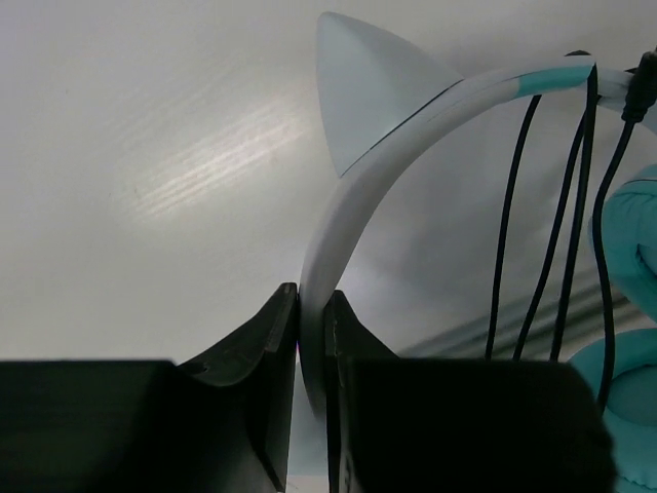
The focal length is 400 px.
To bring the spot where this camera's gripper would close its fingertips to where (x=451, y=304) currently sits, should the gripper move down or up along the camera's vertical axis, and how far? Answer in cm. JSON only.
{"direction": "down", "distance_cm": 2.1}

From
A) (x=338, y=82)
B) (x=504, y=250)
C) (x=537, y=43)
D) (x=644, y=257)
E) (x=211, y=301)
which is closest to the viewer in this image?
(x=338, y=82)

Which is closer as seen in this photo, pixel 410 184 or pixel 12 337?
pixel 410 184

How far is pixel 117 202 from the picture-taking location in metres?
0.27

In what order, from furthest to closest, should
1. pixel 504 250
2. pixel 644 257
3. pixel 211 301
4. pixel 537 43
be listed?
pixel 211 301 → pixel 504 250 → pixel 537 43 → pixel 644 257

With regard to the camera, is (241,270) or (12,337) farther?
(12,337)

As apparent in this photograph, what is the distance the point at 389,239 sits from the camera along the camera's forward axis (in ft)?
0.88

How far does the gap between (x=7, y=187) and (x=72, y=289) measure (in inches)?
3.12

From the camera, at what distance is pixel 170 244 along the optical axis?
274mm

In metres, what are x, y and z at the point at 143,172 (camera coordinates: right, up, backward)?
(-0.120, 0.051, -0.260)

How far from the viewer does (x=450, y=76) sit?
0.12 m

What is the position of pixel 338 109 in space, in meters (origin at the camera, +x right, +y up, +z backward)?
(0.003, 0.045, -0.130)

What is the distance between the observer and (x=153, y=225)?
27.1 cm

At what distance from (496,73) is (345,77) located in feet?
0.14

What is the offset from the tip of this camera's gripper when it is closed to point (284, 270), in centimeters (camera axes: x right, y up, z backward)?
(-2.4, 0.3, -12.7)

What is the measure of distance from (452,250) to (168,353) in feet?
0.72

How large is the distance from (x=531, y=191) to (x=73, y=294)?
322 mm

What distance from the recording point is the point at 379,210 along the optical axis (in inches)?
10.28

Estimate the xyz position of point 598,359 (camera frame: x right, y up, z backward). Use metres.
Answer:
(0.122, -0.049, -0.180)

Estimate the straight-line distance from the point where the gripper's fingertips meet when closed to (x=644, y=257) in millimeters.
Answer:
131

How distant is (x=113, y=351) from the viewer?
0.30 meters

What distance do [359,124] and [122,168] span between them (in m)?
0.20

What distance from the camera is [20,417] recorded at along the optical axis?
0.03m

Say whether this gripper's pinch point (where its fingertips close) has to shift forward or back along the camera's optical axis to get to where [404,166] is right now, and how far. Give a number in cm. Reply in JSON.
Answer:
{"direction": "back", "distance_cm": 2.6}

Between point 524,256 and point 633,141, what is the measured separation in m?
0.09

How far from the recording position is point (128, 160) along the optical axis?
25.9 centimetres
